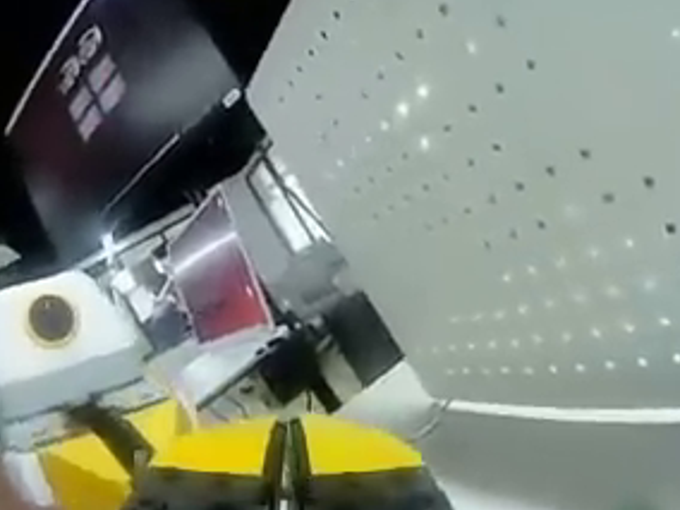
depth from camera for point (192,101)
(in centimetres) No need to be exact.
Point (192,101) sits about 66 cm away.

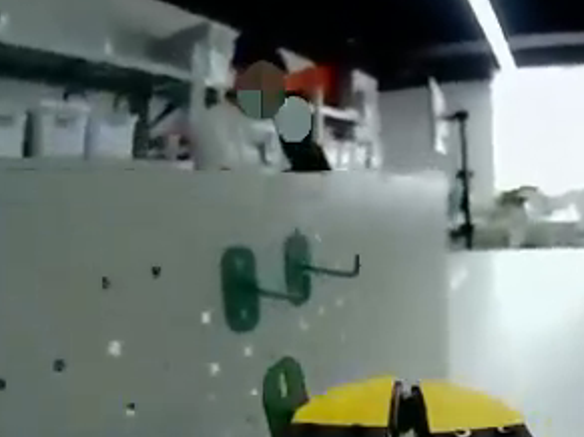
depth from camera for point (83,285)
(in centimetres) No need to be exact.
Point (83,285) sits about 14 cm away.

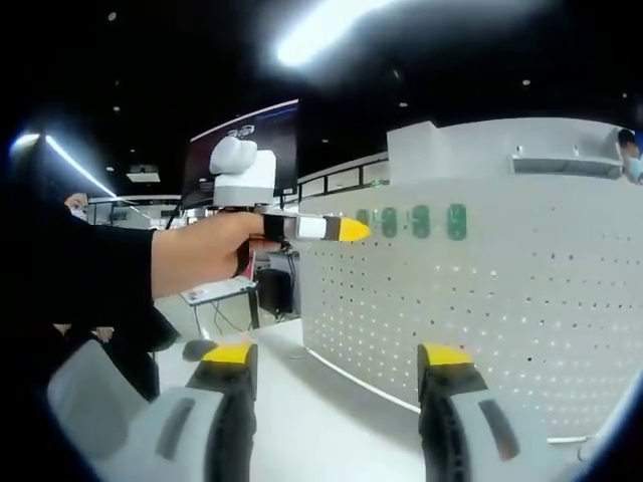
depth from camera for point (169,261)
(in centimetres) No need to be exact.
Point (169,261) sits about 15 cm away.

